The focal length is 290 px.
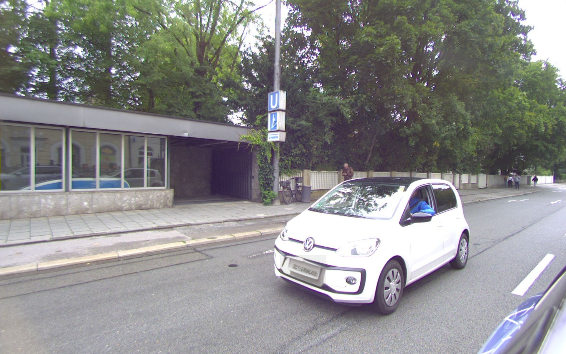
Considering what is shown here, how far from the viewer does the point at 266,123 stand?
12368 mm

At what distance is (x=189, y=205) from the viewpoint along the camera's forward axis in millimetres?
10619

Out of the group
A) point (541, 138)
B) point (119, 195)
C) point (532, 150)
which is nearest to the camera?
point (119, 195)

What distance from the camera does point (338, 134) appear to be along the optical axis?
49.1 feet

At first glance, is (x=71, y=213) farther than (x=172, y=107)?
No

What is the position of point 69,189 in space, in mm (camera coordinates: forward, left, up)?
(8413, 6042, -447)

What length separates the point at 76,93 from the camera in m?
13.1

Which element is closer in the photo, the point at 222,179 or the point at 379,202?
the point at 379,202

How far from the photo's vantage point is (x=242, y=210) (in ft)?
34.2

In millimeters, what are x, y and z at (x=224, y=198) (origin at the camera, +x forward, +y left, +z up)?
(13490, 2509, -1089)

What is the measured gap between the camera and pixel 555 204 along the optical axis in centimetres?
1519

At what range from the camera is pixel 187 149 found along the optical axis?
48.1 ft

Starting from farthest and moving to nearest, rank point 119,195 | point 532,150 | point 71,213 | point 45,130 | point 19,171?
point 532,150 → point 19,171 → point 45,130 → point 119,195 → point 71,213

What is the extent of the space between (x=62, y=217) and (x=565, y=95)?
46802 millimetres

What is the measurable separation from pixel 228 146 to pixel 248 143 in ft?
9.84

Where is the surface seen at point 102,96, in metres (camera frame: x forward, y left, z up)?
(12.23, 7.40, 3.09)

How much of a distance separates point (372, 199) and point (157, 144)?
11.4 m

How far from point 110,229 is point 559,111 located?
43.4 meters

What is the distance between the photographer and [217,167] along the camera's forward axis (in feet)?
48.2

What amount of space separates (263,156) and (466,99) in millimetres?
13064

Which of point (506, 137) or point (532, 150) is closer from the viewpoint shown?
point (506, 137)

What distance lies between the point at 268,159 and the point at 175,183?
521 centimetres

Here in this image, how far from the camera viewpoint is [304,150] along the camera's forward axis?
1362 cm
